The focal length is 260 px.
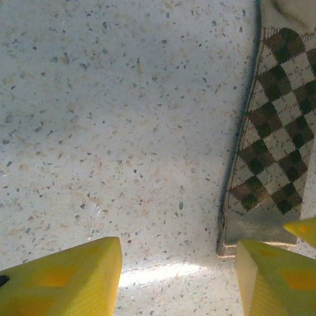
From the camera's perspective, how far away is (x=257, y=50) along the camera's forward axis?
0.602 ft

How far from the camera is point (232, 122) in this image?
18.3 centimetres

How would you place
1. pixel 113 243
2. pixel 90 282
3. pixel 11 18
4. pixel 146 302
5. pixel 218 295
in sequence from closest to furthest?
1. pixel 90 282
2. pixel 113 243
3. pixel 11 18
4. pixel 146 302
5. pixel 218 295

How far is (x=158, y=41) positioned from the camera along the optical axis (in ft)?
0.509

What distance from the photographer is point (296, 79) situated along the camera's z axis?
188mm

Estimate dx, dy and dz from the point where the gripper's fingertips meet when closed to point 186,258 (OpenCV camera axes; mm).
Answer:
(13, 39, 90)

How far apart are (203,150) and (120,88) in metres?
0.070

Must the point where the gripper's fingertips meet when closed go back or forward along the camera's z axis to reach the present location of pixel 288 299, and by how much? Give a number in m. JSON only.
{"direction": "back", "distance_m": 0.040}

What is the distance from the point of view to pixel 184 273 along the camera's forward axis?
0.184 meters

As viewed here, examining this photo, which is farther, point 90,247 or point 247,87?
point 247,87

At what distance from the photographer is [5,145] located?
133 millimetres

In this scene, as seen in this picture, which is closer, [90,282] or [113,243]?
[90,282]

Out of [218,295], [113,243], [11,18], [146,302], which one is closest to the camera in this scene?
[113,243]

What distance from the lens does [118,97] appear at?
151 millimetres

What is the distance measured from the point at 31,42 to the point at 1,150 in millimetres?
56

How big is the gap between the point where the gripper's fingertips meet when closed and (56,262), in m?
0.041

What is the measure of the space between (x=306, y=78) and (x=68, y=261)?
20.5 centimetres

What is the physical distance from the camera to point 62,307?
5.4 cm

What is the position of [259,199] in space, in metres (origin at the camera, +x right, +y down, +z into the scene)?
(0.077, 0.032, 0.190)

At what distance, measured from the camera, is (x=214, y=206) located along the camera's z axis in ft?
0.612

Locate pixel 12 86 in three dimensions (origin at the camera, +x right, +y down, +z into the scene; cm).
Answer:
(-7.2, -3.6, 13.1)

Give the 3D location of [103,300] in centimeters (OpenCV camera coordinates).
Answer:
(-1.6, 4.1, 7.5)

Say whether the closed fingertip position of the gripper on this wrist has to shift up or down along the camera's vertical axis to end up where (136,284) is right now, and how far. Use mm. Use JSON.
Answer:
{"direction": "down", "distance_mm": 50}

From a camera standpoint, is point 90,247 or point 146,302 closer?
point 90,247

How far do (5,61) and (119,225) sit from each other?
0.353 feet

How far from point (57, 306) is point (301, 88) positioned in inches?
8.22

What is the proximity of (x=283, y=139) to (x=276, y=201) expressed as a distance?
49 mm
